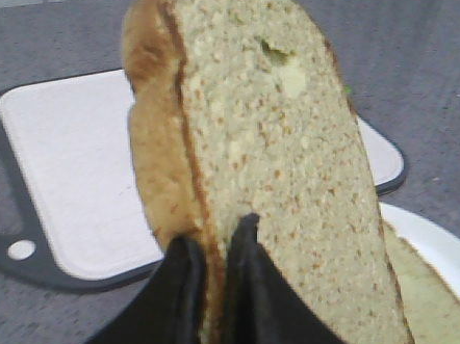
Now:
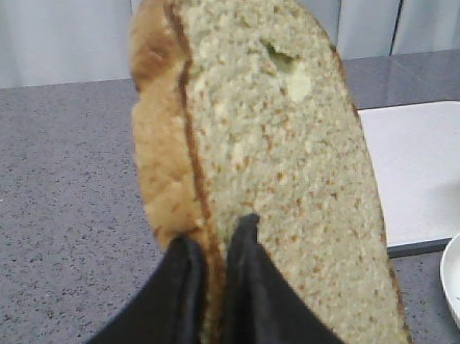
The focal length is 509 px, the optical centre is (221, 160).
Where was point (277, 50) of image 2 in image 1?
moved
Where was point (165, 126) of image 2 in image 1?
moved
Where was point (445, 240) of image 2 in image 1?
hidden
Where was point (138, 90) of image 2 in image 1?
moved
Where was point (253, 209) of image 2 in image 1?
moved
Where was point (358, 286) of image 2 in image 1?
moved
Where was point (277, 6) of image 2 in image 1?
moved
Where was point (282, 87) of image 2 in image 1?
moved
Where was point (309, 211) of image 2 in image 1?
moved
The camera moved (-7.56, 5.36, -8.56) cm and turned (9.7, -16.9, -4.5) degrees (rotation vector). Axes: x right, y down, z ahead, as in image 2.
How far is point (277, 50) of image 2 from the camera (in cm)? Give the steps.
In image 1: it moved, so can't triangulate
Depth ≈ 15.6 cm
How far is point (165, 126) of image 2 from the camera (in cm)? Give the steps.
In image 1: it moved, so can't triangulate
Depth ≈ 12.3 cm
